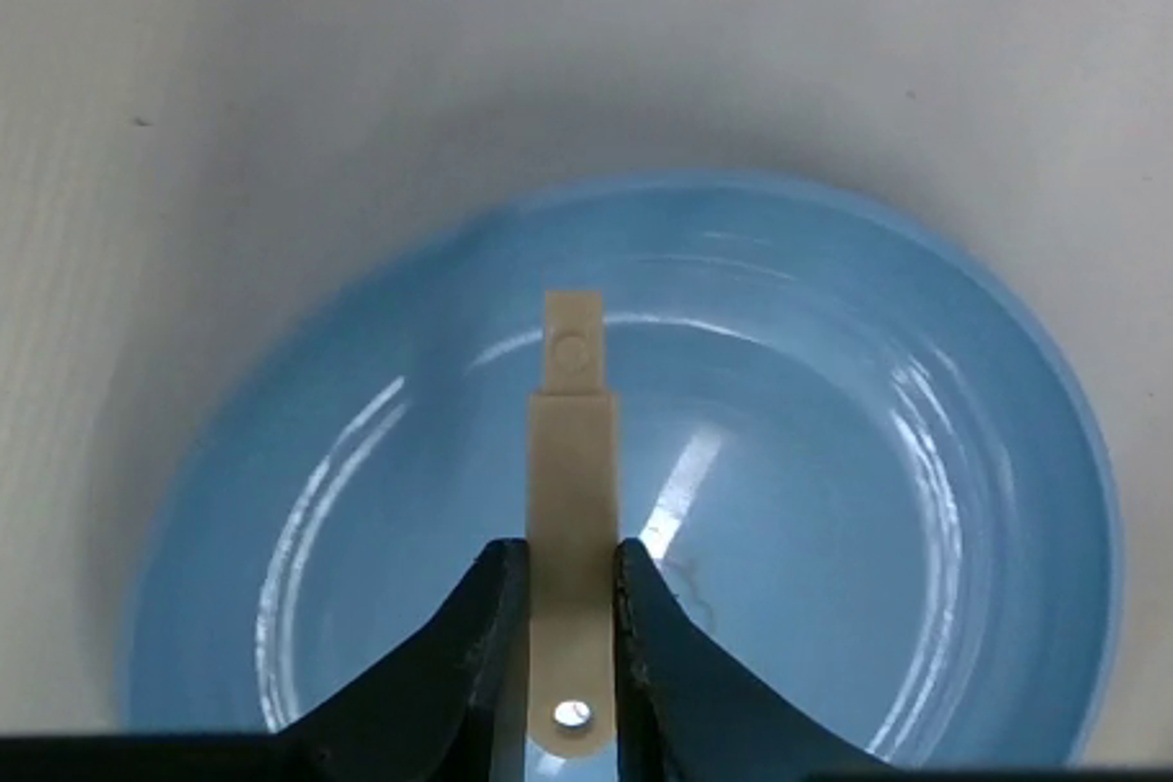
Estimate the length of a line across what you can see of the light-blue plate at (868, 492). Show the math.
Physical size ~ 17.3 cm
Edge pixels: (204, 440), (1108, 482)
Size in the image = sqrt((1108 - 204)**2 + (482 - 440)**2) = 905 px
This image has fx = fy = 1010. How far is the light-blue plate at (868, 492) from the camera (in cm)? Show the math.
Distance = focal length * physical size / size in the image = 1010 * 17.3 / 905 = 19.3 cm
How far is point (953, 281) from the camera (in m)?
0.181
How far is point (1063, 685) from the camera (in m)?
0.220
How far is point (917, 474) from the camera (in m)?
0.212
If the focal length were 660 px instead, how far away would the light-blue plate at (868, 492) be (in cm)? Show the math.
Distance = focal length * physical size / size in the image = 660 * 17.3 / 905 = 12.6 cm
